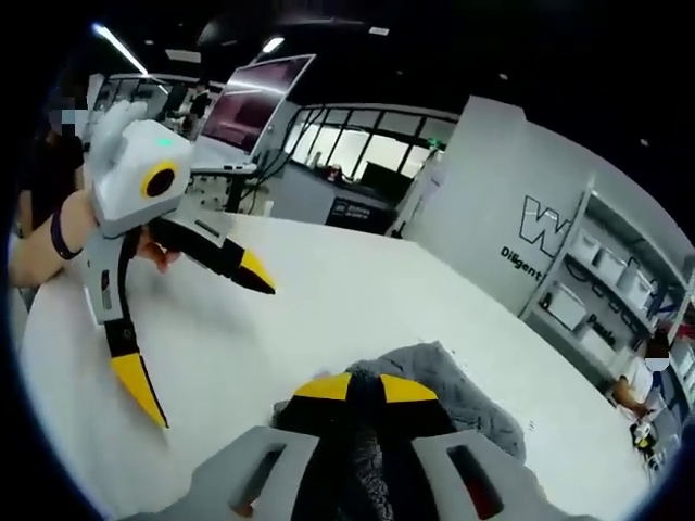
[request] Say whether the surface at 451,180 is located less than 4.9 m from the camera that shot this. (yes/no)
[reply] yes
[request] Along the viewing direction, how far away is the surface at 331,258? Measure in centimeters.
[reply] 48.6 cm
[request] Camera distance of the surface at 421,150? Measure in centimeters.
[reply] 323.3 cm
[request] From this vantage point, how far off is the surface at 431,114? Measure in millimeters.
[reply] 2993 mm
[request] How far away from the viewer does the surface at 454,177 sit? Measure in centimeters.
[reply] 231.5 cm
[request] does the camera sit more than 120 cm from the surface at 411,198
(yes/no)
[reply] yes
